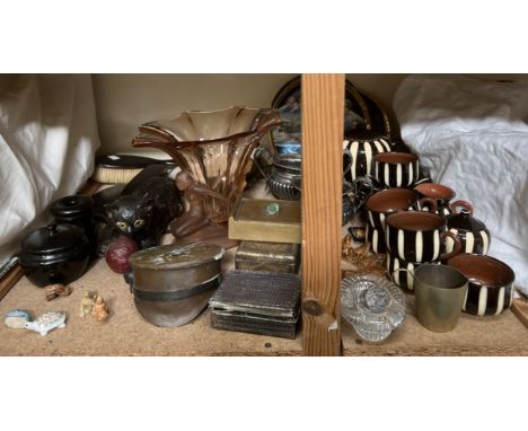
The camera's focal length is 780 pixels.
Where along the depth axis is the striped studio pottery mug at <419, 236>, counting from the camera, in centimeters? Return JSON. Answer: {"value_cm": 105.0}
How far from the camera would you say point <108, 351> is, in centimeters? Return JSON. Answer: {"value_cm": 98.4}
How far is point <120, 240> from me, looking through this camera, in centimeters? Return JSON. Answer: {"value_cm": 113.9}
how far away is point <218, 301> from the camera in this shot
In centimeters, please. Return JSON. Answer: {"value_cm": 99.9}
